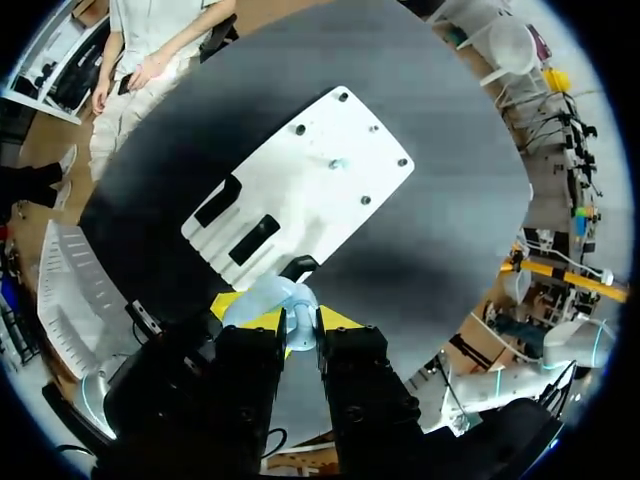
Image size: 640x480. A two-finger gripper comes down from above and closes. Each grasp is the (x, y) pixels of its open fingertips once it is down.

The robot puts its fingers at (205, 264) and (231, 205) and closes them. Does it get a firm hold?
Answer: No

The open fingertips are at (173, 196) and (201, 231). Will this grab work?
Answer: No

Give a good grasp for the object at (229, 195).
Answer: [[210, 189], [233, 215]]

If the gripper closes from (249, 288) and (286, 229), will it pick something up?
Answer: No

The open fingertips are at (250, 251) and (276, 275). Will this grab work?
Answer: No

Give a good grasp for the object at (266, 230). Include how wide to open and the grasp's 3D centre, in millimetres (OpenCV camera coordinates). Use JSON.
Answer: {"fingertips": [[243, 225], [268, 251]], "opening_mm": 42, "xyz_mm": [-62, 6, 244]}

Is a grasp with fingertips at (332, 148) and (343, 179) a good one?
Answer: Yes

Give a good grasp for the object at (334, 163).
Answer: [[333, 151], [342, 175]]

